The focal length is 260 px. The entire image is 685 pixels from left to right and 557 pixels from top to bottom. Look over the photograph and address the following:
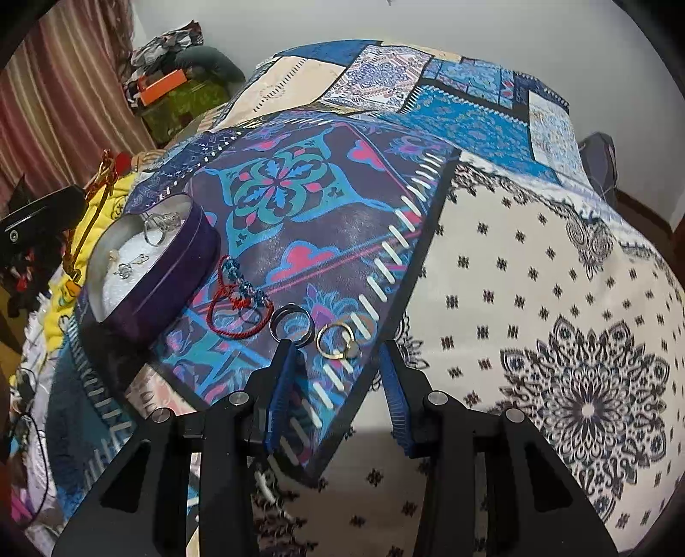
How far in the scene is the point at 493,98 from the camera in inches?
13.80

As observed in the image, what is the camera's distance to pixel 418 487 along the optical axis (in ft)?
0.27

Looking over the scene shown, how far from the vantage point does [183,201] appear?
147mm

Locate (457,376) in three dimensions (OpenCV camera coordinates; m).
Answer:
(0.056, 0.042, 0.105)

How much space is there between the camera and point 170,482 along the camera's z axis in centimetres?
4.5

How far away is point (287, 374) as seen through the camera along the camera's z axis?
0.10m

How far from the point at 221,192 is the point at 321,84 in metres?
0.44

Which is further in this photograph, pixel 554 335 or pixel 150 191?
pixel 150 191

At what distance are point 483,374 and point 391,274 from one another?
0.224 feet

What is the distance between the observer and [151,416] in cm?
6.2

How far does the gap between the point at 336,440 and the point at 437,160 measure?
18.1 cm

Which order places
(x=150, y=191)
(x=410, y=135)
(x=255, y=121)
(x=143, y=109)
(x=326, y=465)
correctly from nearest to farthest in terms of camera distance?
(x=326, y=465), (x=410, y=135), (x=150, y=191), (x=255, y=121), (x=143, y=109)

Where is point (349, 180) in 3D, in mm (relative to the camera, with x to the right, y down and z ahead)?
(10, -64, 156)

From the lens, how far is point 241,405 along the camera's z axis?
7.4 centimetres

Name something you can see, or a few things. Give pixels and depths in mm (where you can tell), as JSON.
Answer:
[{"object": "cord", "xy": [104, 202]}, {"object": "gold ring", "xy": [336, 341]}, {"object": "tin", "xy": [171, 266], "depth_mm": 125}, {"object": "dark metal ring", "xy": [292, 324]}]

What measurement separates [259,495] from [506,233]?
0.18 metres

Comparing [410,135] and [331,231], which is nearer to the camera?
[331,231]

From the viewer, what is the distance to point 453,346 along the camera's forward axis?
116mm
